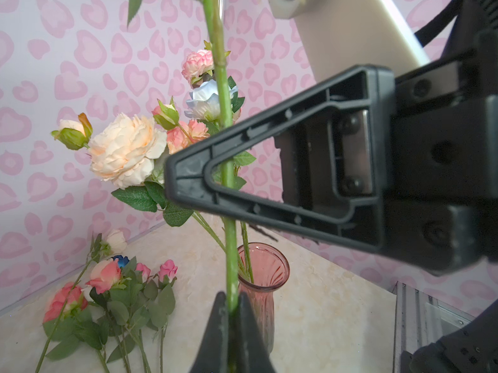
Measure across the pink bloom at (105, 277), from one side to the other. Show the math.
Physical size: about 5.9 cm
Opposite edges: (95, 265), (112, 285)
Size in pixels = sqrt((112 - 95)^2 + (285 - 265)^2) = 26 px
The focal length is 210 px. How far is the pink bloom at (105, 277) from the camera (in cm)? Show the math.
Distance from the camera = focal length * physical size / size in pixels = 210 * 5.9 / 26 = 47.7 cm
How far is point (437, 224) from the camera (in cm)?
6.6
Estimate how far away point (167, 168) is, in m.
0.073
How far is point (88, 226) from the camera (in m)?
0.607
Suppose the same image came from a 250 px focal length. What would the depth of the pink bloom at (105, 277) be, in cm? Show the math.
Distance from the camera = focal length * physical size / size in pixels = 250 * 5.9 / 26 = 56.7 cm
